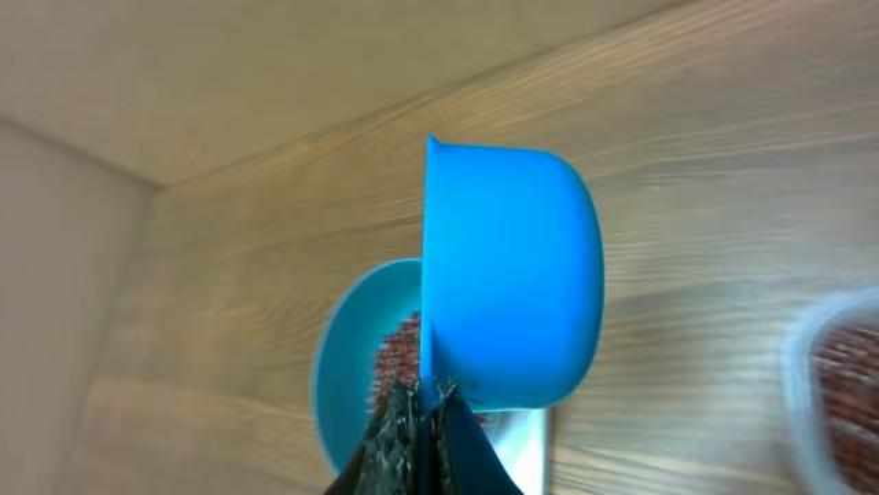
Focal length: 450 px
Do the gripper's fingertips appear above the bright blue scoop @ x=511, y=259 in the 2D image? no
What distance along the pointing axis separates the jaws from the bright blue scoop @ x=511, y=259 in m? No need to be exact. 0.02 meters
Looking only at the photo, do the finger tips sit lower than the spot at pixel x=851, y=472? no
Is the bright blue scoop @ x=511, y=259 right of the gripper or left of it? right
